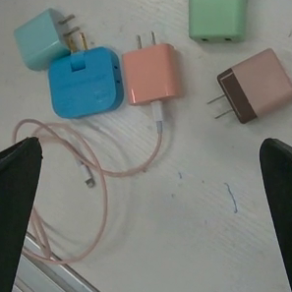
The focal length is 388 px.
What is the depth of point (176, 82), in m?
0.301
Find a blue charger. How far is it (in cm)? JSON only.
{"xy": [84, 86], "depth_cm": 33.3}
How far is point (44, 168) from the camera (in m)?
0.362
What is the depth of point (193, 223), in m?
0.309
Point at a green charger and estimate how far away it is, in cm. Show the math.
Position in the image: (216, 10)
Edges: (189, 2), (247, 2)
Apparent span = 247 - 189 = 58 px
Actual span: about 4.3 cm
Distance = focal length * actual span / apparent span = 388 * 4.3 / 58 = 28.8 cm
